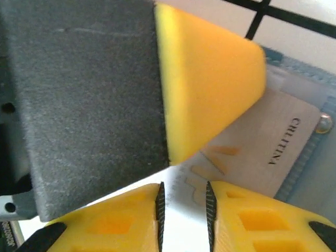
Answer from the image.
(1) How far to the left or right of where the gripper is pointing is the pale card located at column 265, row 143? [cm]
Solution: Right 3.1 centimetres
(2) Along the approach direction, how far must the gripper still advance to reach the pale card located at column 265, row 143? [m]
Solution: 0.015 metres
